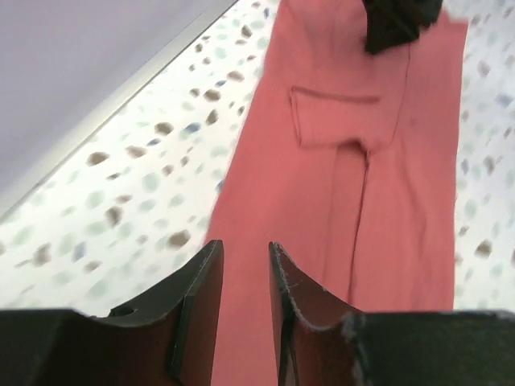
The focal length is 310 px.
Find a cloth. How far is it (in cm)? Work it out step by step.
Location: (340, 176)
Edges: (222, 189), (454, 201)
Size in the image = sqrt((454 - 222)^2 + (201 - 189)^2) = 232 px
Physical size ≈ 26.3 cm
Distance from the camera = focal length * physical size / size in the image = 310 * 26.3 / 232 = 35.1 cm
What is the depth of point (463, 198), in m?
0.36
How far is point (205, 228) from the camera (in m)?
0.31
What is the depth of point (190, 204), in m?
0.32
